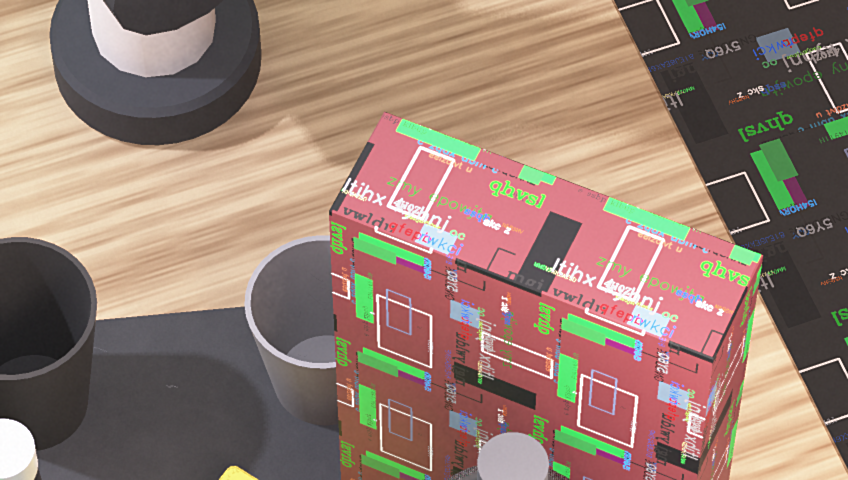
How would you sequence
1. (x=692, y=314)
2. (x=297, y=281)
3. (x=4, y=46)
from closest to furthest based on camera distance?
(x=692, y=314)
(x=297, y=281)
(x=4, y=46)

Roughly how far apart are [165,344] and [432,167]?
1.136 ft

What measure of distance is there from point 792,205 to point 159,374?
90.7 cm

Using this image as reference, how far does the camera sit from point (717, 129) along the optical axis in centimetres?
269.5

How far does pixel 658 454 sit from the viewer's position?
1.602 meters

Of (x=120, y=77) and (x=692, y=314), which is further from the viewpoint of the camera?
(x=120, y=77)

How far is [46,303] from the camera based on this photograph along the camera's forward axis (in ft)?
5.984

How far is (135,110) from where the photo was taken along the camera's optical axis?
6.267 feet

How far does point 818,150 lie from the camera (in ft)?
8.807

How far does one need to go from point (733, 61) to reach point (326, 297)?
94.8 cm

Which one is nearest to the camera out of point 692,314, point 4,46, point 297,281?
point 692,314

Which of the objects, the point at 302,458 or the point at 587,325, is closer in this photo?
the point at 587,325

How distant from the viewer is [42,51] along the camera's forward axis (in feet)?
6.469

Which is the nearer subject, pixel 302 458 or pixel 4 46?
pixel 302 458

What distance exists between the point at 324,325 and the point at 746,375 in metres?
0.224

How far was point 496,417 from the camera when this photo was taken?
1.641m

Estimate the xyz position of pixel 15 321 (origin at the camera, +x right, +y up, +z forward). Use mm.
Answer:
(-213, -42, 1837)

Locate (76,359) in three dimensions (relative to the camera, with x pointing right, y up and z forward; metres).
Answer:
(-0.174, -0.060, 1.762)

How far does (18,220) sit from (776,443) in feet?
1.401

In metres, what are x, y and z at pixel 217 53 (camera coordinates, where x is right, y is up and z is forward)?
(-0.113, 0.102, 1.928)

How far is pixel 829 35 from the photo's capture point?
2.741 meters

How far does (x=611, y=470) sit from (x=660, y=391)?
0.090m

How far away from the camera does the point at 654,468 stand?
1.614m
